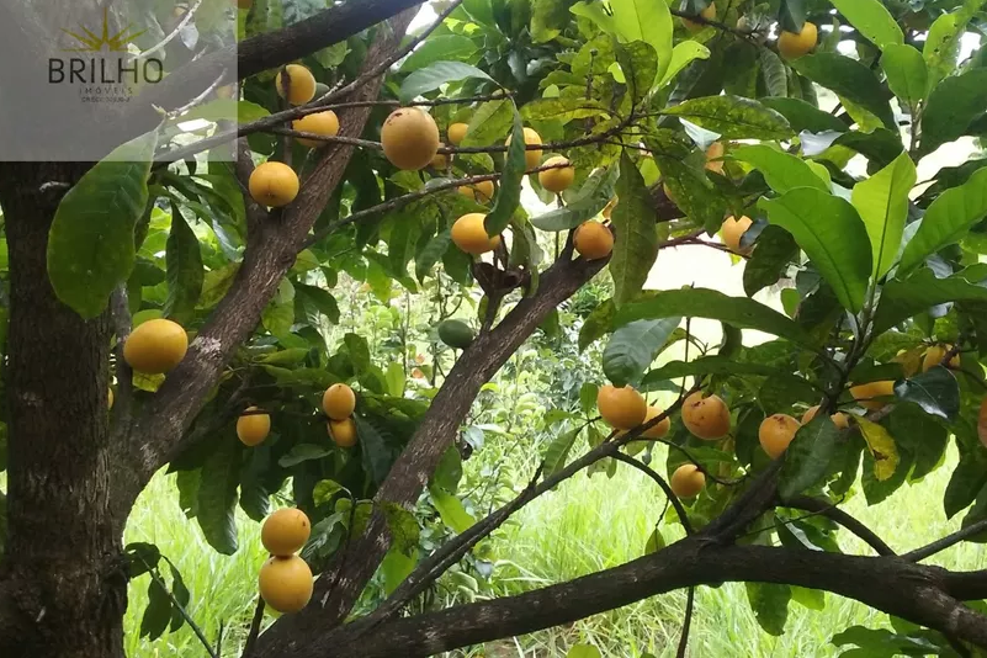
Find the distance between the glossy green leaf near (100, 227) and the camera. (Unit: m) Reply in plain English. Estimated at 0.758 m.
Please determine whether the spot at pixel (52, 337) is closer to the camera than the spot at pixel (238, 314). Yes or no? Yes
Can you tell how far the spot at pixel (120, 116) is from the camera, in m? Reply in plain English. 0.841 m or so.
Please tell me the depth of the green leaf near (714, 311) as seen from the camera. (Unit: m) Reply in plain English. The green leaf near (714, 311) sits about 0.896 m away.
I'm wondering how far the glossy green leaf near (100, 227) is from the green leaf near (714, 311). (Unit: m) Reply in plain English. Close to 0.475 m.
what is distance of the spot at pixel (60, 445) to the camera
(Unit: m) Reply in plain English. The spot at pixel (60, 445) sits about 0.885 m away.
